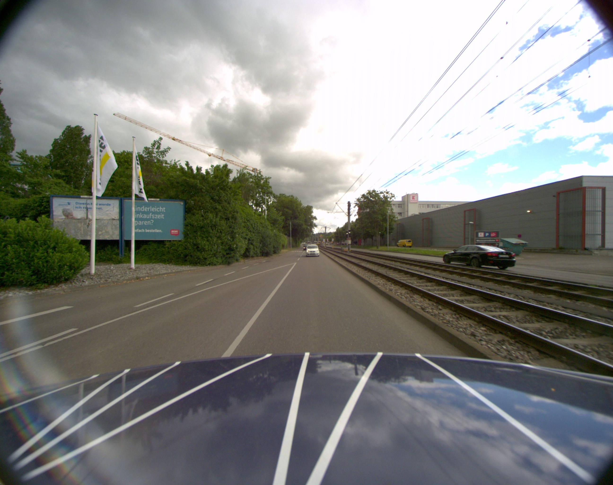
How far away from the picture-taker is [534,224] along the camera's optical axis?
31.3 m

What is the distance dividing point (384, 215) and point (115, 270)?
50164mm

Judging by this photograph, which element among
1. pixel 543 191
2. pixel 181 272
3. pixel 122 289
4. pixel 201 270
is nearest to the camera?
pixel 122 289

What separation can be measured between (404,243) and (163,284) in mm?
53564

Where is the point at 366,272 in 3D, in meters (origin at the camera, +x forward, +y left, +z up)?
(10.77, -2.96, -1.40)

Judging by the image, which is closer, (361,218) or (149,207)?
(149,207)

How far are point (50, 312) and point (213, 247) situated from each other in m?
9.27

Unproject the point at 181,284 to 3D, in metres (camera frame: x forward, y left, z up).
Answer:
(9.62, 5.66, -1.75)

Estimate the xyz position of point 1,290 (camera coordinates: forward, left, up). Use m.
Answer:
(6.67, 9.48, -1.41)

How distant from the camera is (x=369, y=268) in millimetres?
12829

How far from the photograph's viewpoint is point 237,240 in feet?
52.8

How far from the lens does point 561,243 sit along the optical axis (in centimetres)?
2767

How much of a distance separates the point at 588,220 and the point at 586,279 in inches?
1066

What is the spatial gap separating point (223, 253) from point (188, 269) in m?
2.82

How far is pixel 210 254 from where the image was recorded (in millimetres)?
14582

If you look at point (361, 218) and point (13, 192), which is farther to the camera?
point (361, 218)

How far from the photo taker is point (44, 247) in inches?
274

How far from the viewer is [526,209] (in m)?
32.4

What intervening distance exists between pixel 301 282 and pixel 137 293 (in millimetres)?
6051

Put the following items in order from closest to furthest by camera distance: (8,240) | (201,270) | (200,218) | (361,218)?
(8,240) < (201,270) < (200,218) < (361,218)

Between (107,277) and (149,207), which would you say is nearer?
(107,277)

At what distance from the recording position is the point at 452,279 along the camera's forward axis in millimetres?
8419

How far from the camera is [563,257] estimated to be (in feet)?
71.2
